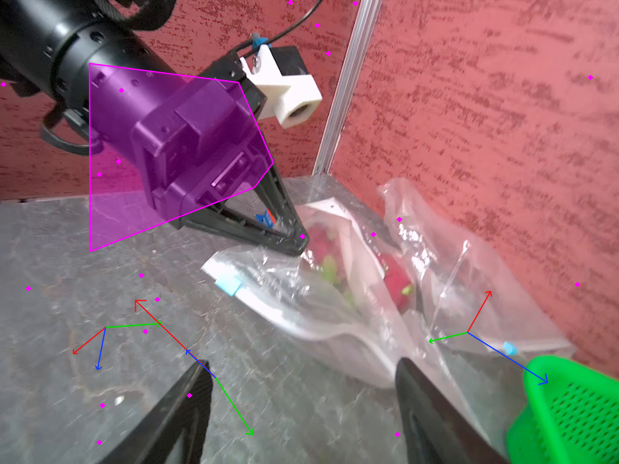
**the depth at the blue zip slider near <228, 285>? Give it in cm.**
16.8 cm

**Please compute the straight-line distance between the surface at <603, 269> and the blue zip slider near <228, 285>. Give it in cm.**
51.8 cm

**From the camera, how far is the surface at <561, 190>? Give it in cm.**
40.3 cm

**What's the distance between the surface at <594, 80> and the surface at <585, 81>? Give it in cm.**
0.9 cm

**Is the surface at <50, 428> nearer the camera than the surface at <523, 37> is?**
Yes

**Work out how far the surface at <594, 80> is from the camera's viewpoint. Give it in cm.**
35.7 cm

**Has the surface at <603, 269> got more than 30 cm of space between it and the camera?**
Yes

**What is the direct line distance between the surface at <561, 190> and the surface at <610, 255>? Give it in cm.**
10.1 cm

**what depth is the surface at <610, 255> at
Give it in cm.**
37.5 cm

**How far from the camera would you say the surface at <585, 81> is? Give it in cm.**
36.4 cm

